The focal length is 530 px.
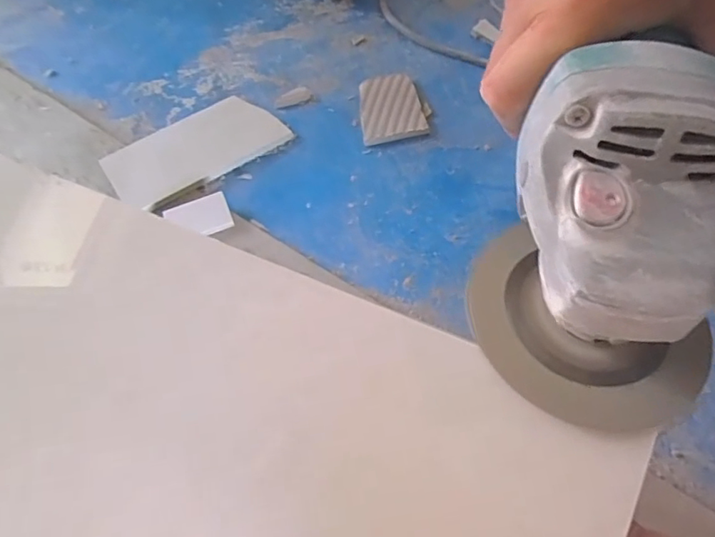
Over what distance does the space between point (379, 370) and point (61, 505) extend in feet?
0.469

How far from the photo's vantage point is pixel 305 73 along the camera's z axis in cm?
53.4

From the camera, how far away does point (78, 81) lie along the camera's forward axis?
534 millimetres

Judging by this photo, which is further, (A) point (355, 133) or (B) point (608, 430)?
(A) point (355, 133)

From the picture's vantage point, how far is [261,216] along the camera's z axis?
47.3 cm

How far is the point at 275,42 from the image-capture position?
54.7 centimetres

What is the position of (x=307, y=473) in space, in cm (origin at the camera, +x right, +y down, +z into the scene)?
(-2.0, 8.1, 21.4)

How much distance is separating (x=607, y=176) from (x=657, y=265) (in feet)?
0.108

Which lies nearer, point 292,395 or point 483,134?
point 292,395

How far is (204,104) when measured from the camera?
20.51 inches

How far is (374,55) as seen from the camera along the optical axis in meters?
0.542

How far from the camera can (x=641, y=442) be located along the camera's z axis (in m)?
0.193

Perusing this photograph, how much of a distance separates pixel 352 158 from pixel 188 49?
0.214 m

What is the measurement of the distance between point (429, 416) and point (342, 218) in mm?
284

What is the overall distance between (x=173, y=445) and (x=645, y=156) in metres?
0.209

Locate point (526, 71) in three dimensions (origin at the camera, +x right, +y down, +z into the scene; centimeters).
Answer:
(6.4, -7.5, 20.0)

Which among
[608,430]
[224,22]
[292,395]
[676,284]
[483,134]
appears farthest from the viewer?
[224,22]

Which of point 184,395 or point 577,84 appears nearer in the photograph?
point 577,84

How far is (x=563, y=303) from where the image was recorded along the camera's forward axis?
18.1cm

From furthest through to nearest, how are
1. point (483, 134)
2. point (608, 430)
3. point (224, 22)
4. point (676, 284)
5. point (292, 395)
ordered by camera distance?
point (224, 22), point (483, 134), point (292, 395), point (608, 430), point (676, 284)

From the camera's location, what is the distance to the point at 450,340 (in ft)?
0.706

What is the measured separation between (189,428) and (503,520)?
0.130 metres

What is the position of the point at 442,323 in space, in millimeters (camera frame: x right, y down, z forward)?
(69, 44, 429)
